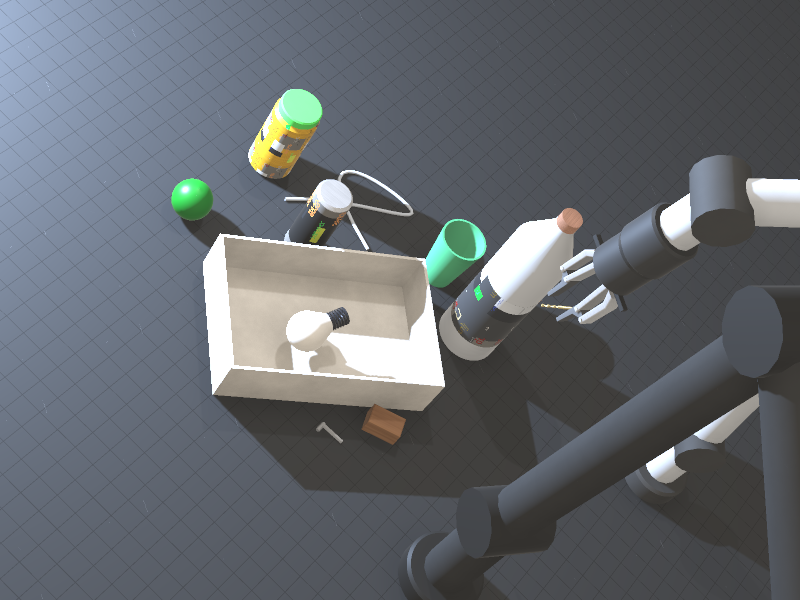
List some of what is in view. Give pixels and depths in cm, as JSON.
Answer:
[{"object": "can", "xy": [321, 214], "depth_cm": 207.9}, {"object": "jar", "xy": [285, 133], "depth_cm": 213.2}]

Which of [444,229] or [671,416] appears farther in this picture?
[444,229]

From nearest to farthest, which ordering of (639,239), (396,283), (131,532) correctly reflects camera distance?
(639,239) < (131,532) < (396,283)

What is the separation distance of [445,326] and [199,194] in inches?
15.50

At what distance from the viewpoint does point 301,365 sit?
2.08 meters

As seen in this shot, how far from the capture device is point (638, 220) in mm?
1761

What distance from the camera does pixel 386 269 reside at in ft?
7.12

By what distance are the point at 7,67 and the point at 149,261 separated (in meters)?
0.34

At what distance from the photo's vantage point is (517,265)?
6.658 ft

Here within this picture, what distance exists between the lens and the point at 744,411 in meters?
2.02

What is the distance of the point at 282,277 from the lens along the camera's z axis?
213.9cm

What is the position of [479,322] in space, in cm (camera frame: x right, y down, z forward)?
(10.9, 3.1, 213.1)

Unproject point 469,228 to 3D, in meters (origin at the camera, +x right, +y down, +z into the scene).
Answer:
(0.099, -0.102, 2.213)

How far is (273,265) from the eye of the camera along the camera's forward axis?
6.959 ft

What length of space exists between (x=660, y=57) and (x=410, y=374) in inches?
35.21

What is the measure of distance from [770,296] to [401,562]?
0.77m

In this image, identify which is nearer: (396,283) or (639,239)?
(639,239)

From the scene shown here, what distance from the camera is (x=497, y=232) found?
2.35 meters
